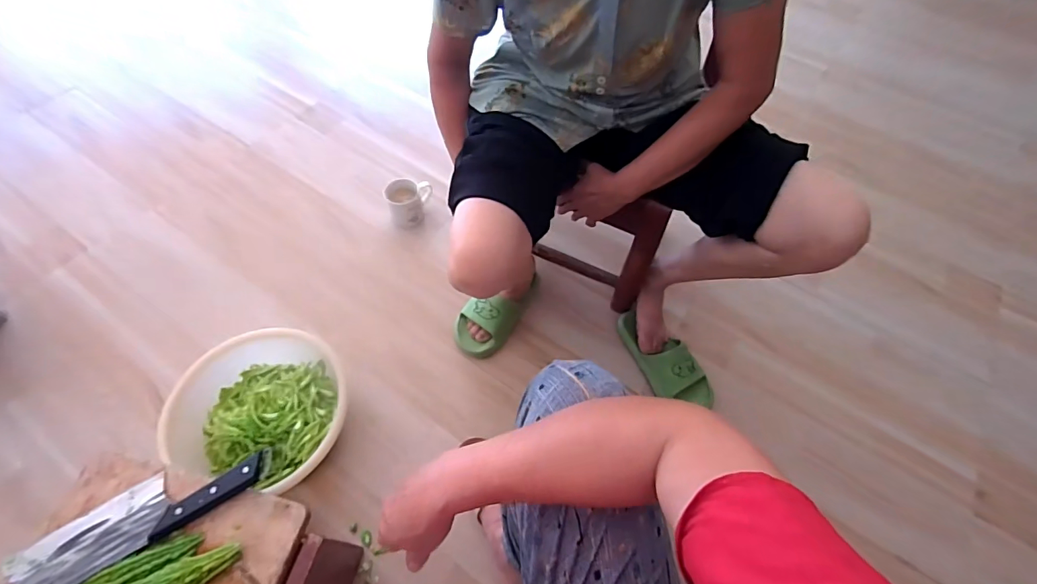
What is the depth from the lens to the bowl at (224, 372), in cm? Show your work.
Edges: (159, 414), (346, 414)
Real size across the line of sight ≈ 33.9 cm
Size in pixels = 346 − 159 = 187 px
Focal length ≈ 450 px
Depth = focal length × real size / size in pixels = 450 × 33.9 / 187 = 81.6 cm
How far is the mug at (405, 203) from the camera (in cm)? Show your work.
Edges: (407, 178), (407, 228)
Real size across the line of sight ≈ 11.8 cm
Size in pixels = 228 − 178 = 50 px
Depth = focal length × real size / size in pixels = 450 × 11.8 / 50 = 106.2 cm
